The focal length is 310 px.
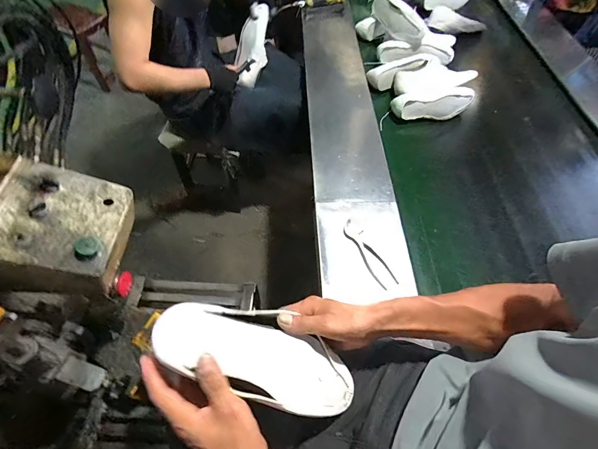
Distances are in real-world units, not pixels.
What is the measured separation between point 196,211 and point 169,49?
2.770 ft

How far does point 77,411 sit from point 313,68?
4.297ft

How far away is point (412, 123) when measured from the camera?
109.5 centimetres

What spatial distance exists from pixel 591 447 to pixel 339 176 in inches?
29.86

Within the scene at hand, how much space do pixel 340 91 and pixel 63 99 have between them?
31.78 inches

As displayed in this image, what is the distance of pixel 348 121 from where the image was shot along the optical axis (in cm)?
101.5

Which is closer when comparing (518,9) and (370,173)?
(370,173)

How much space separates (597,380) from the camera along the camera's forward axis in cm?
22.7

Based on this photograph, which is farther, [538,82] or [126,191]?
[538,82]

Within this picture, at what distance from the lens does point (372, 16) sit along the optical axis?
128.3cm

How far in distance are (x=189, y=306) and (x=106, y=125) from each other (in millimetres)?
2243

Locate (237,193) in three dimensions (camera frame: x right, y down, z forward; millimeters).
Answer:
(-311, -153, 1580)

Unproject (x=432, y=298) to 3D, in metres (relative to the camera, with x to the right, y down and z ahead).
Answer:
(0.179, 0.099, 0.420)

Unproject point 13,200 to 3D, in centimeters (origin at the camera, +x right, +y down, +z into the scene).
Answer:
(-58.8, -5.0, 64.7)

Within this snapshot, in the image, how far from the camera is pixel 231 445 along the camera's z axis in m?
0.32

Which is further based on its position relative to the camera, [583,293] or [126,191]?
[126,191]

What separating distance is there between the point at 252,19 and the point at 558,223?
47.41 inches

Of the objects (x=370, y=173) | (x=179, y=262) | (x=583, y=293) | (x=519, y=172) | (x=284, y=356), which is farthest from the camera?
(x=179, y=262)

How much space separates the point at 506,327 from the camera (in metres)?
0.39

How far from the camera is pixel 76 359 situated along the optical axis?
0.57 m

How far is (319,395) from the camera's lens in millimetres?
414

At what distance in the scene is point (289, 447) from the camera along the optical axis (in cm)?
44.7

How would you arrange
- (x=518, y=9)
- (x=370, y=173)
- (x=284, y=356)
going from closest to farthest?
(x=284, y=356), (x=370, y=173), (x=518, y=9)
